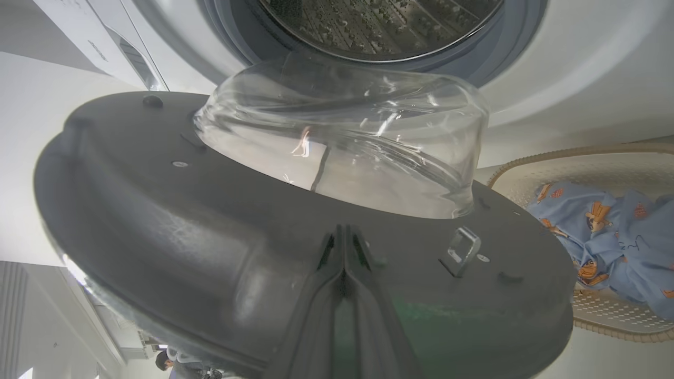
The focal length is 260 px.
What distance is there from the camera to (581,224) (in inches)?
14.08

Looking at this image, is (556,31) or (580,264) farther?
(580,264)

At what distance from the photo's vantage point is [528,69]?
9.86 inches

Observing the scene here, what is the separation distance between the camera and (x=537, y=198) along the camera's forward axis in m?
0.439

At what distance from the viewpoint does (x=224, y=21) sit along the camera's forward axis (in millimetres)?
229

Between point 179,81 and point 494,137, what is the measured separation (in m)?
0.473

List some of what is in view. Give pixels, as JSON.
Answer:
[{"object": "steel drum", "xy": [379, 26]}, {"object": "glass bowl", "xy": [342, 147]}]

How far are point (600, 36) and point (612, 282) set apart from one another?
0.310 meters

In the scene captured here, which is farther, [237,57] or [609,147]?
[609,147]

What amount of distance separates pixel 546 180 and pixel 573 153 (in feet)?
0.190

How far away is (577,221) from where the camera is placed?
1.177 feet

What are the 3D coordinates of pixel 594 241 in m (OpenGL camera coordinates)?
(0.360, -0.072, -0.342)

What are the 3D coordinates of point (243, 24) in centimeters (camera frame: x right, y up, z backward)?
(-9.3, 16.5, -25.1)

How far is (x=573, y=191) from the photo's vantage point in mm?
387

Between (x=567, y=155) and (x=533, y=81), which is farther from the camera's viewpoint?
(x=567, y=155)

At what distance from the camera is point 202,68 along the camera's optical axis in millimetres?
291

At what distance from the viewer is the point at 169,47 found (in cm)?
25.3

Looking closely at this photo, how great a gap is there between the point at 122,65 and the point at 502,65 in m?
0.450
